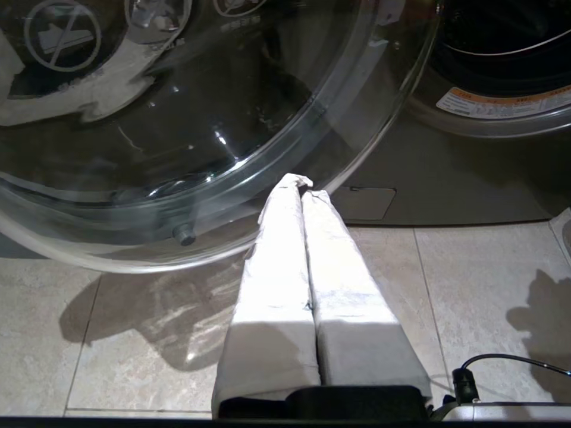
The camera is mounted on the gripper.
- need distance the spot at column 163, row 339 to the spot at column 481, row 210
In centimeters, please. Roughly is fine. Return JSON.
- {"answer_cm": 70}
- depth of the spot at column 481, row 210
In centimeters, please. Roughly is fine. Return JSON.
- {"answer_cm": 86}
- Work out how far the spot at column 187, row 399 is from the camera's viewpoint. In centimeters, please. Roughly is fine. Return JSON.
- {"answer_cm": 65}
- With the spot at column 163, row 339 as zero, what's the depth of the spot at column 490, row 211 in centimeters? Roughly is fine. Return JSON.
- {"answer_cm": 16}
- Q: distance between the spot at column 490, row 211 and the spot at column 187, row 399 in centimeters? Roughly is fine. Return JSON.
- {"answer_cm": 72}
- The spot at column 385, row 271 — depth in centimeters? Roughly is fine. Return JSON.
- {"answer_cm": 83}
- How far into the scene is the spot at column 63, row 273, counting from the camera in centimeters? Roughly is fine. Return JSON.
- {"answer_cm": 76}
